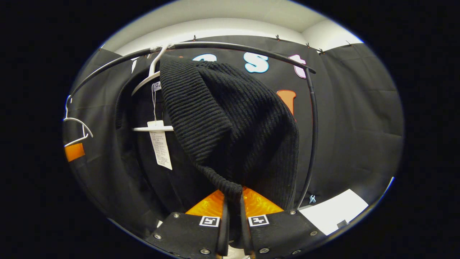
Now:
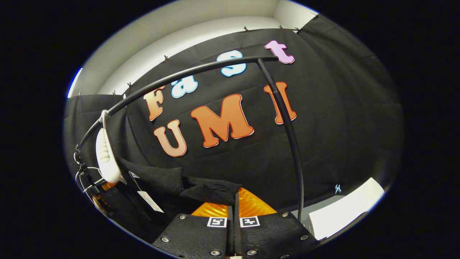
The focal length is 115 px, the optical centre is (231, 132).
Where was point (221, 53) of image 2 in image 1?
[248, 51]
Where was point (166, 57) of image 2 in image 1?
[195, 37]
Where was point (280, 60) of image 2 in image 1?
[296, 72]
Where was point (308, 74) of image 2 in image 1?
[316, 91]
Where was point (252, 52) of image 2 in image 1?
[276, 58]
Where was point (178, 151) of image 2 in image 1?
hidden
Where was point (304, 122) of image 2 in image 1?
[301, 129]
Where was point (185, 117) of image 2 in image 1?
hidden
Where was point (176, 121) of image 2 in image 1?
hidden
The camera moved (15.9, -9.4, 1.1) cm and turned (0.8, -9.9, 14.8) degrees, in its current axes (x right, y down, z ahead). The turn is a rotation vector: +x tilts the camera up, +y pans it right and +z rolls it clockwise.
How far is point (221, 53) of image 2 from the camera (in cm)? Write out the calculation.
Same point in image 1: (248, 51)
Lens distortion: too large to triangulate
Estimated depth ≈ 74.1 cm
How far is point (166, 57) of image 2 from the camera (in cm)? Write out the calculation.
Same point in image 1: (195, 37)
Lens distortion: too large to triangulate
Estimated depth ≈ 78.1 cm
